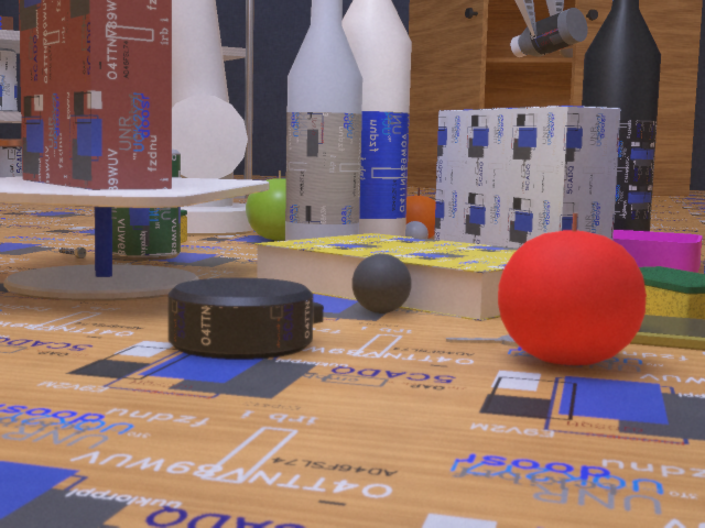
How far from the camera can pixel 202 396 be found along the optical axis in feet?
1.474

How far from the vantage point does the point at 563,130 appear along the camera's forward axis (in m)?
0.827

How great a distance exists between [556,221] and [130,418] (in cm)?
52.1

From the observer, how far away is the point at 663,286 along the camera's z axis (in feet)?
2.183

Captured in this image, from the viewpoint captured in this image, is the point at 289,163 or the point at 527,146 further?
the point at 289,163

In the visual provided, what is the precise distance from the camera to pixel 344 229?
0.951 m

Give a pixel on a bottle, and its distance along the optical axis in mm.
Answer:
(552, 34), 1295 mm

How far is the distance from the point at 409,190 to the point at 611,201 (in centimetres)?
165.7

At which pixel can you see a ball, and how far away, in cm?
(381,283), 65.9 cm

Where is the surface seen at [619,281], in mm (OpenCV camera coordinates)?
(140, 9, 499)

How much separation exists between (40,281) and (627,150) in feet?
2.234

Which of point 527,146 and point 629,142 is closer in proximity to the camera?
point 527,146

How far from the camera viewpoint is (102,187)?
26.14 inches

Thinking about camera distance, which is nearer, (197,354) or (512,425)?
(512,425)

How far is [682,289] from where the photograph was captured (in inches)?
25.56

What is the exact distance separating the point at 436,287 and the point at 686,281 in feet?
0.575

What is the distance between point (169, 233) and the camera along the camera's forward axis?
95.2 centimetres

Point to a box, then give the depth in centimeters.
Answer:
(525, 173), 87.8 centimeters

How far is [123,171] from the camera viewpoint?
0.672m

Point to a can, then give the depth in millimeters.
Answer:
[240, 318], 519 millimeters

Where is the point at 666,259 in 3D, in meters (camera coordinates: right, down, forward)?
(0.312, -0.005, 0.942)
